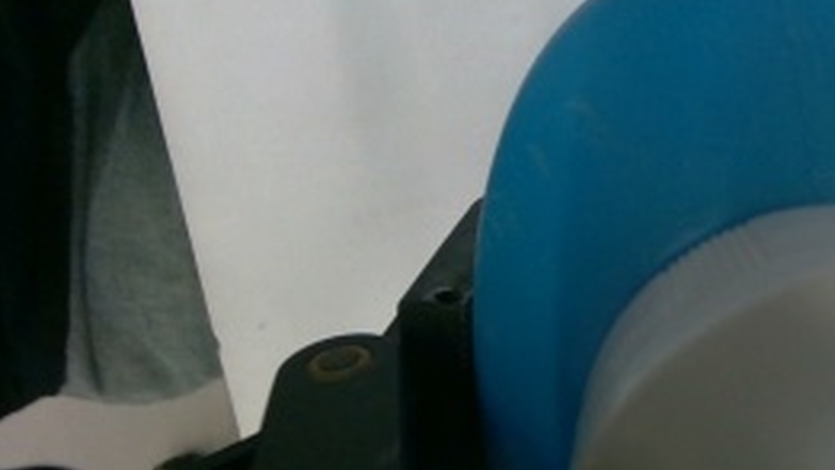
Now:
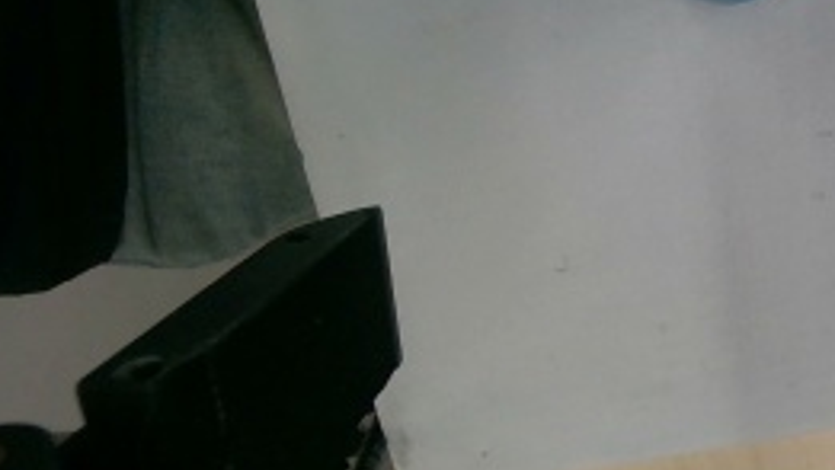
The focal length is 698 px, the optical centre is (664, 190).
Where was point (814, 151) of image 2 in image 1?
hidden
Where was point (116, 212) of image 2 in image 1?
[59, 356]
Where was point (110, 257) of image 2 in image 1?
[56, 393]
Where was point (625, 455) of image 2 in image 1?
out of view
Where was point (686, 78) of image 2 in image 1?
hidden
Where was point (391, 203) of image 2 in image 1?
hidden
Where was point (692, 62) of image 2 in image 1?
hidden
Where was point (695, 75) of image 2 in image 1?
hidden
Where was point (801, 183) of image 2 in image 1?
hidden
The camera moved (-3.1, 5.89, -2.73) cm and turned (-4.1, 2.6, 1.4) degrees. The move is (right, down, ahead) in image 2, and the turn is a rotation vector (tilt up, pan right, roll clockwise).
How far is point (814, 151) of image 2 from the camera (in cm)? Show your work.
Match in image 1: hidden, so can't triangulate
Depth ~ 29.8 cm
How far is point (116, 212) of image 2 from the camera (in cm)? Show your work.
Match in image 1: (59, 356)
Lens distortion: small
Without the rotation = (59, 356) rotated by (4.1, -2.6, -1.4) degrees = (15, 325)
Parallax in y = 325 - 212 = 113 px
Pixels from centre = 325 - 190 = 135 px
Depth = (focal length * move down - pixels from centre * move ahead) / parallax = (698 * 5.89 - 135 * (-2.73)) / 113 = (4111.22 - (-368.55)) / 113 = 4479.77 / 113 = 39.6 cm
